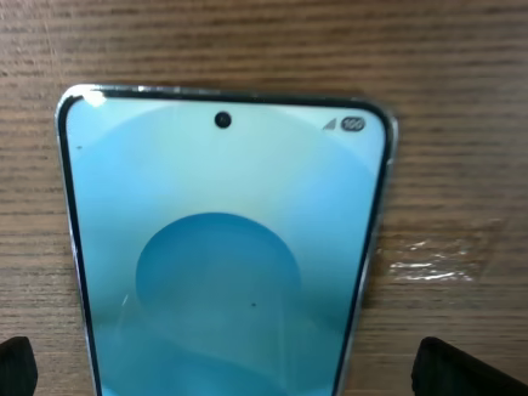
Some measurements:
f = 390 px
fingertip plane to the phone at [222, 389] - 0.4in.
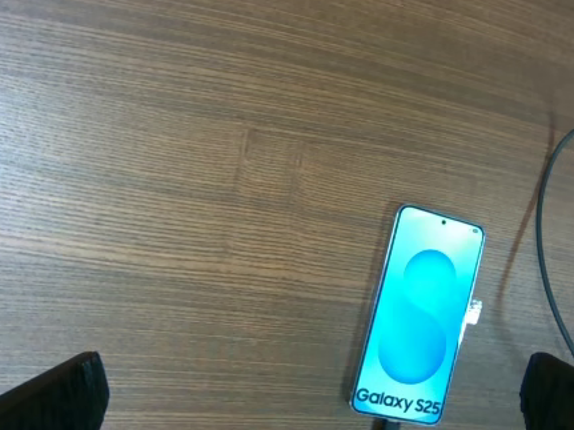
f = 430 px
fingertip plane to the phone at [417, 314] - 6.7in.
